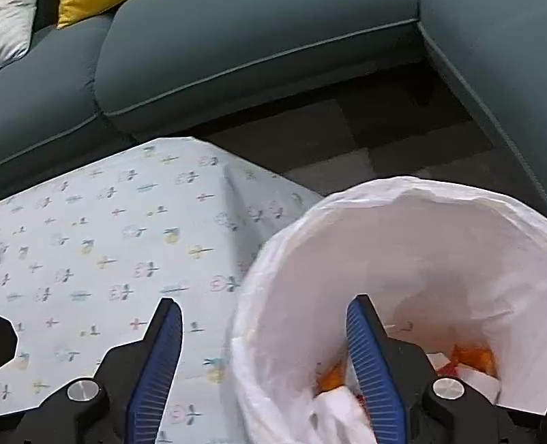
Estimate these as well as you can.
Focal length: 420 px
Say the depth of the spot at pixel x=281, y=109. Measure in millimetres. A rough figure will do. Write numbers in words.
one thousand one hundred thirty millimetres

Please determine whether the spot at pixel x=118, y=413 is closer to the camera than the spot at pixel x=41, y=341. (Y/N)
Y

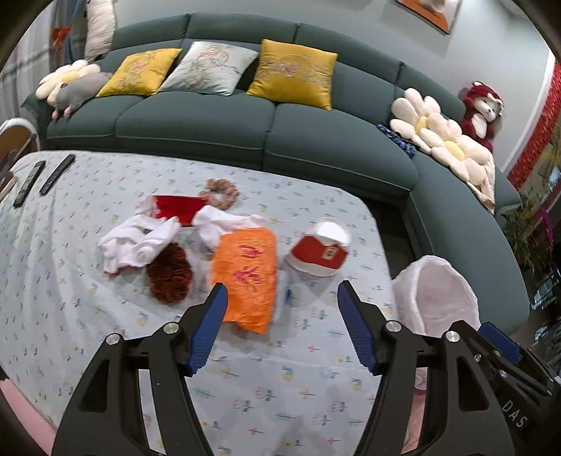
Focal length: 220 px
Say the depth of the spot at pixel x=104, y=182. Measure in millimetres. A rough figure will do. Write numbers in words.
three hundred thirty-nine millimetres

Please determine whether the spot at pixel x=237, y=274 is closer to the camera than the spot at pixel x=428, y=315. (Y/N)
Y

